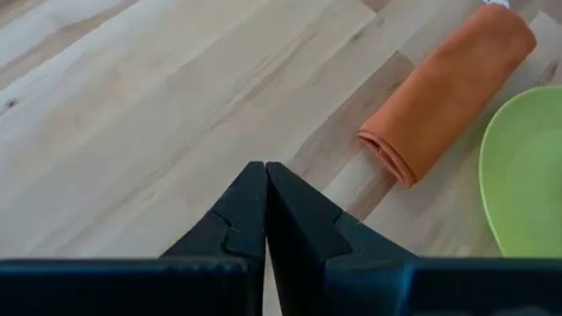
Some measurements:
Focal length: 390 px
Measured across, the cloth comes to 7.6 cm.
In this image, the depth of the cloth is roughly 38.8 cm.
